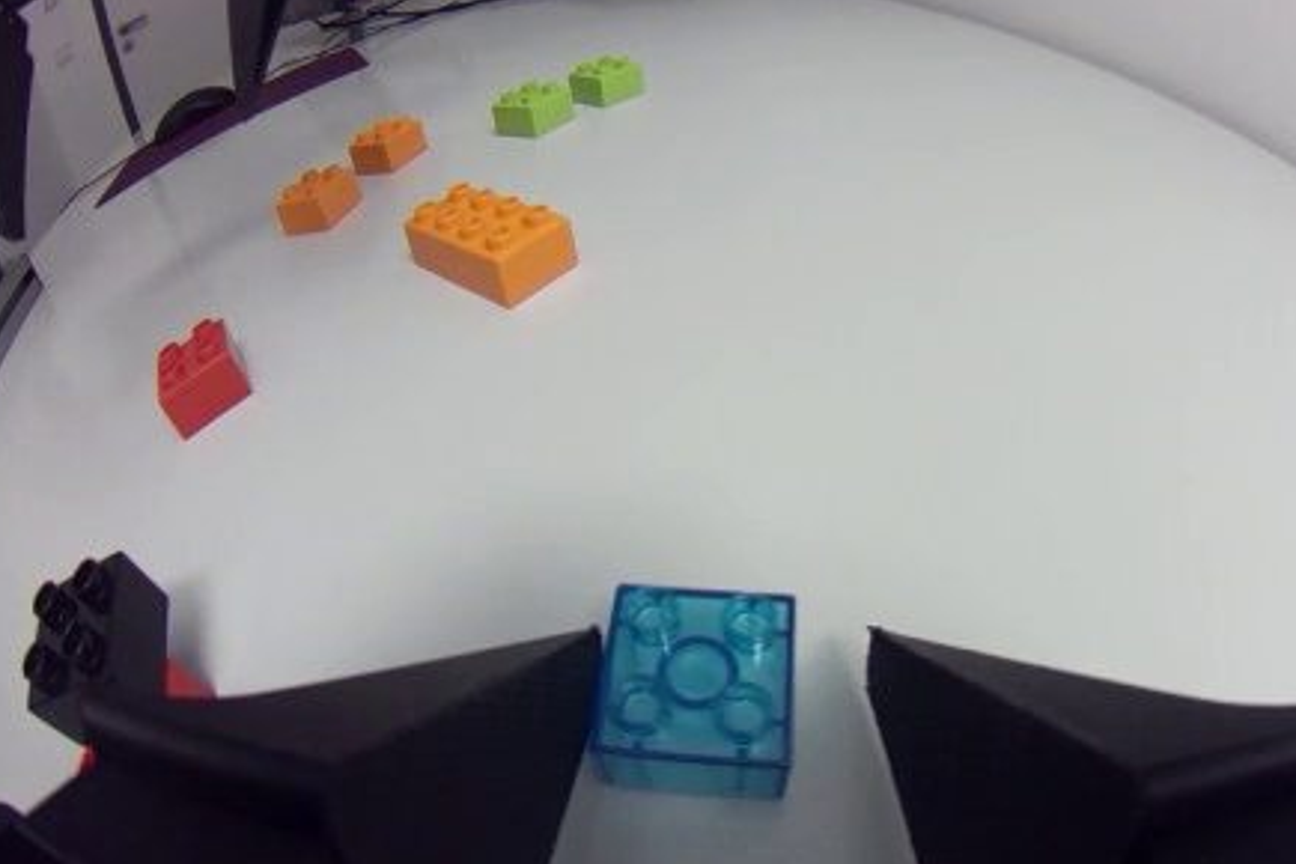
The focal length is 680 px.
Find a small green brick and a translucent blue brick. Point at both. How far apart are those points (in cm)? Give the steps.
Small green brick: at (537, 105), depth ≈ 30.3 cm
Translucent blue brick: at (695, 668), depth ≈ 10.7 cm
Gap in the image plane ≈ 24.1 cm
Depth gap = 30.3 - 10.7 = 19.6 cm
Distance = sqrt(gap in the image plane^2 + depth gap^2) = sqrt(24.1^2 + 19.6^2) = 31.1 cm
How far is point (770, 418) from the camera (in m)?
0.172
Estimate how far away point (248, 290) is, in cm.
23.5
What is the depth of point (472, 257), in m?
0.202
